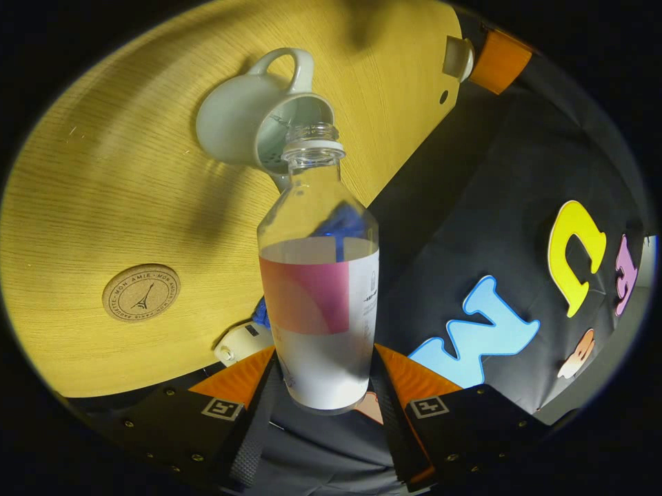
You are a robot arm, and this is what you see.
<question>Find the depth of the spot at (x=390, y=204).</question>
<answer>Approximately 0.504 m.</answer>
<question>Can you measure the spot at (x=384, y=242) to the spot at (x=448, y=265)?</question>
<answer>Approximately 0.163 m.</answer>
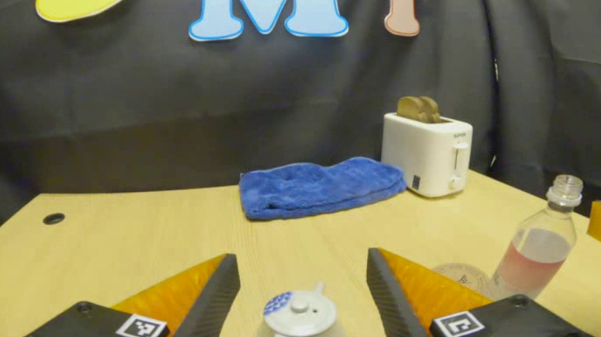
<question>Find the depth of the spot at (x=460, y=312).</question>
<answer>Approximately 0.079 m.</answer>
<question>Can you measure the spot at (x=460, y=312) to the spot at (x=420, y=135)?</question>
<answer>Approximately 0.514 m.</answer>
